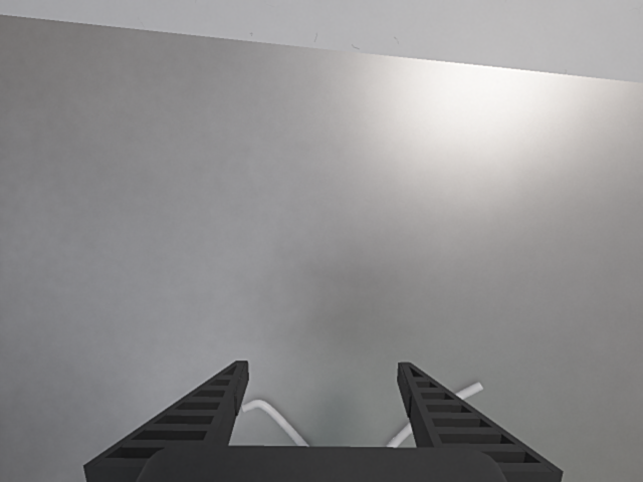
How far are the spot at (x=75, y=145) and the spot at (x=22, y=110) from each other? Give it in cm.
About 4.4 centimeters apart.
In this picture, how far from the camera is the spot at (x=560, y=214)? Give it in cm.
23.6 centimeters, roughly.
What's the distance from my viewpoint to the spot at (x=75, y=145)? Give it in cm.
About 25.3 centimeters.
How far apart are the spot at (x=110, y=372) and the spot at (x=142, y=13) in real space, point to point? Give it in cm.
My estimate is 24.5 centimeters.
